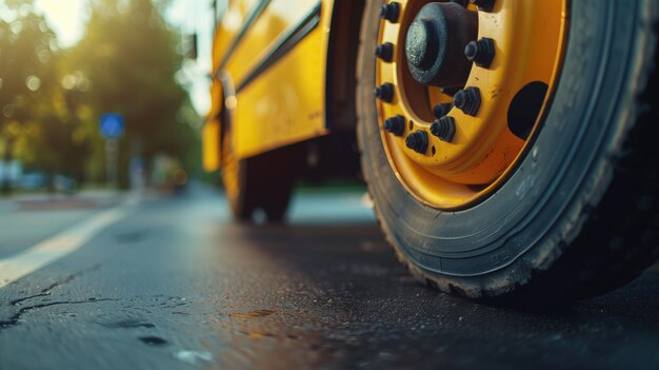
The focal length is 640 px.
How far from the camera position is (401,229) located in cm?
196

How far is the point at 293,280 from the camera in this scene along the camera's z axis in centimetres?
230

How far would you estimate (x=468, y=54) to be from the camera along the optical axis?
61.4 inches

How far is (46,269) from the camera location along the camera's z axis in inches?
105

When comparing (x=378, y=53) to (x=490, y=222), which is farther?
(x=378, y=53)

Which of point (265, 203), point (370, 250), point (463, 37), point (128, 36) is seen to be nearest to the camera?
point (463, 37)

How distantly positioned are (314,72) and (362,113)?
13.3 inches

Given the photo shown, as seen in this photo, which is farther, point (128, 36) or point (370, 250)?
point (128, 36)

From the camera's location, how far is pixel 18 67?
5.64 metres

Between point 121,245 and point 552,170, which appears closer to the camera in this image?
point 552,170

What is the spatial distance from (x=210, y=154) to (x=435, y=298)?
5.23 m

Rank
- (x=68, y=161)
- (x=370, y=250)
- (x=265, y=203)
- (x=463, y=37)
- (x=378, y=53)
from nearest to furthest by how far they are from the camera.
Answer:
1. (x=463, y=37)
2. (x=378, y=53)
3. (x=370, y=250)
4. (x=265, y=203)
5. (x=68, y=161)

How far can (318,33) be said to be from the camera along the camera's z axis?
239 cm

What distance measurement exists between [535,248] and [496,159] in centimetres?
30

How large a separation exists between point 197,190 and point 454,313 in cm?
2913

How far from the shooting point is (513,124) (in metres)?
1.58

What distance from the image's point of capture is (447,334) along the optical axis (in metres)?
1.39

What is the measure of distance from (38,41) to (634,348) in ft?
18.6

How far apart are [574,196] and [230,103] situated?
3851mm

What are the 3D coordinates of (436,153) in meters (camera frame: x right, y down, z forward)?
(0.29, -0.09, 1.74)

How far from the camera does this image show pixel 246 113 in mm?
3943

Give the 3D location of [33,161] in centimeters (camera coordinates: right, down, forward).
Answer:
(-1592, -124, 3462)

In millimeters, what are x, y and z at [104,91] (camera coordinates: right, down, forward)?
(-8547, -3563, 24516)
